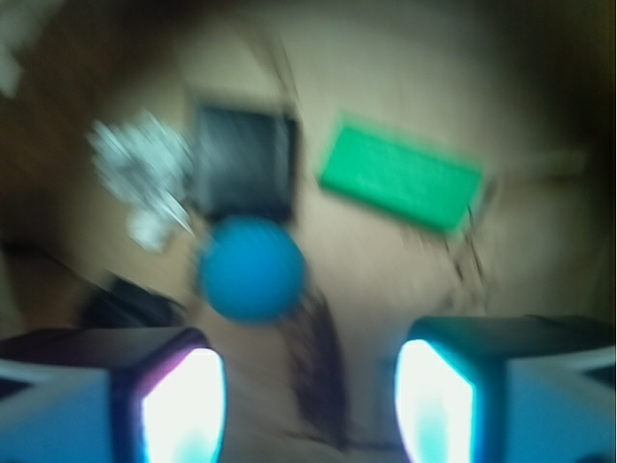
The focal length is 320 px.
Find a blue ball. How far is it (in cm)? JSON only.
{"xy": [252, 267], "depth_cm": 11.0}
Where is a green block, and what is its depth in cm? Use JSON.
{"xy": [410, 178], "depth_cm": 12.3}
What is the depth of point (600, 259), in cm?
11.9
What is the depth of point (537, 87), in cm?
12.6
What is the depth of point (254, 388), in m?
0.141
